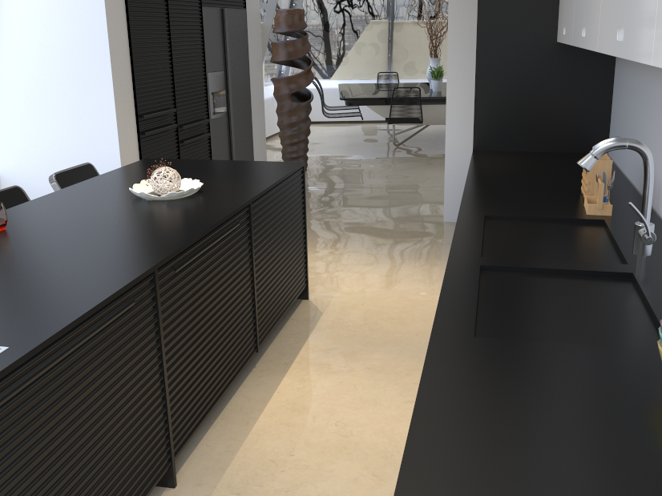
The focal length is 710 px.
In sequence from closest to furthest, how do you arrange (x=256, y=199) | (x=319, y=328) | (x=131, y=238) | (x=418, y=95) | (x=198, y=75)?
(x=131, y=238), (x=256, y=199), (x=319, y=328), (x=198, y=75), (x=418, y=95)

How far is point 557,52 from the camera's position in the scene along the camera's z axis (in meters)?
4.16

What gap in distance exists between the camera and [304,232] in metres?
4.27

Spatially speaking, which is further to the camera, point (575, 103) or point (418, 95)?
point (418, 95)

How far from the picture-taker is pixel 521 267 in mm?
2282

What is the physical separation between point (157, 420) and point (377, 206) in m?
4.38

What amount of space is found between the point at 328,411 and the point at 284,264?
101 cm

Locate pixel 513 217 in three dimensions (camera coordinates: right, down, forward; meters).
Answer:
(0.75, -0.13, 2.90)

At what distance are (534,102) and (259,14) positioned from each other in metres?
3.93

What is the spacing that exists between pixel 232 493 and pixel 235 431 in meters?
0.42

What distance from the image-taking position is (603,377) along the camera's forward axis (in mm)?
1563

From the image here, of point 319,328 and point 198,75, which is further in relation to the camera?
point 198,75

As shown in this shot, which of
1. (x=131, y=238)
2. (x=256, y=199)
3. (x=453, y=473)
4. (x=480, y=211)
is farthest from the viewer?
(x=256, y=199)

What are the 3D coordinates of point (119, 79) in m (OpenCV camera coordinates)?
(-1.44, -1.14, 4.85)

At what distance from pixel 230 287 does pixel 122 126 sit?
7.56 feet

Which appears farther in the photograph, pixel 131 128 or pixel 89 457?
pixel 131 128

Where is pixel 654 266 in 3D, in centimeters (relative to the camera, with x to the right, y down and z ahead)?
(104, 6, 226)

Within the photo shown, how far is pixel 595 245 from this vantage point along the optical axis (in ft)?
8.36

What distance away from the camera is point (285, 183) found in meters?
3.84

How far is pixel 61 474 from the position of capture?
1.95m

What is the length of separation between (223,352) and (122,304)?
3.01 ft

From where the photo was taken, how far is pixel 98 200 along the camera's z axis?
130 inches

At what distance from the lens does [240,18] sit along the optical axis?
677 centimetres
